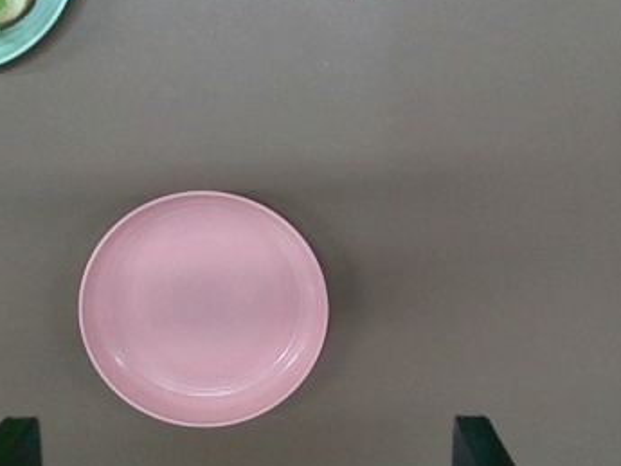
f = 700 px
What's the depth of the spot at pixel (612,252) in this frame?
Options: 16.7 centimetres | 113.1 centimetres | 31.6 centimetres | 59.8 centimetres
59.8 centimetres
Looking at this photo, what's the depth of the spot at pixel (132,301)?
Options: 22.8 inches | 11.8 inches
22.8 inches
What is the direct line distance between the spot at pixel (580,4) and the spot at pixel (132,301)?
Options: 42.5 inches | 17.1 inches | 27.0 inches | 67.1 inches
17.1 inches
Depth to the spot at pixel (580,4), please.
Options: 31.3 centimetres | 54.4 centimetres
54.4 centimetres
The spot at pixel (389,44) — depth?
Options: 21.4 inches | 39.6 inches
21.4 inches
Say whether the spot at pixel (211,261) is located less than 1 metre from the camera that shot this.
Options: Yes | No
Yes
